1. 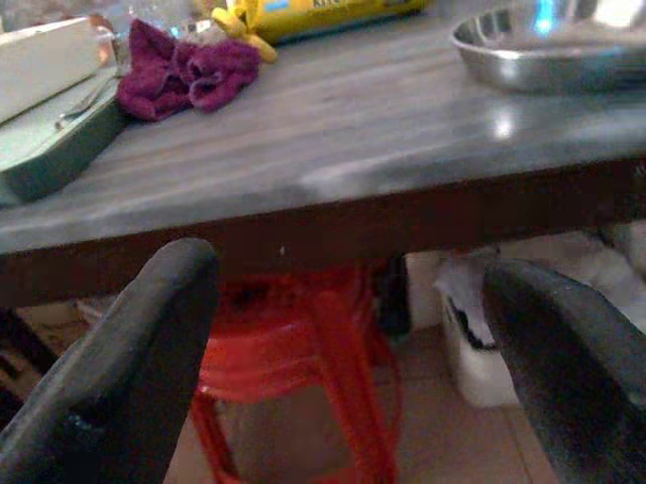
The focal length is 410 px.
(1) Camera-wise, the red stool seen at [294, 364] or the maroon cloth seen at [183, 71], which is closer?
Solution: maroon cloth
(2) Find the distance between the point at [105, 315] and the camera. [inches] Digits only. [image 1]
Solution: 2.6
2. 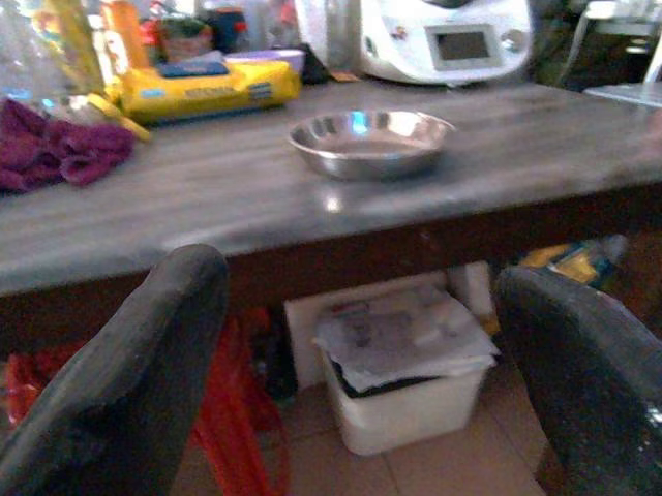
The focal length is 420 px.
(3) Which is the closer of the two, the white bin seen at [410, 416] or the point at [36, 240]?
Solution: point at [36, 240]
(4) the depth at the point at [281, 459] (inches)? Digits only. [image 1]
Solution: 31.4
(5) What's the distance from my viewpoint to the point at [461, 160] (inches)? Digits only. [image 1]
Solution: 8.0
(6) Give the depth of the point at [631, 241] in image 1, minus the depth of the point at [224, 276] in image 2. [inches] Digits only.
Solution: 23.8
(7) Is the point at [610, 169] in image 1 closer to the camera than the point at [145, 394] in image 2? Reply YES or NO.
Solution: NO
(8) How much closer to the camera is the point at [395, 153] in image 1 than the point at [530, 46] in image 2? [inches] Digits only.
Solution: 19.2
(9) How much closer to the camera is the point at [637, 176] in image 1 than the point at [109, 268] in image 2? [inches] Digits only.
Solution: 2.9
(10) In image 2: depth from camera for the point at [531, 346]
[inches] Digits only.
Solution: 3.4
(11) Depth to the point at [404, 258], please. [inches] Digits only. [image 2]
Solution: 13.6
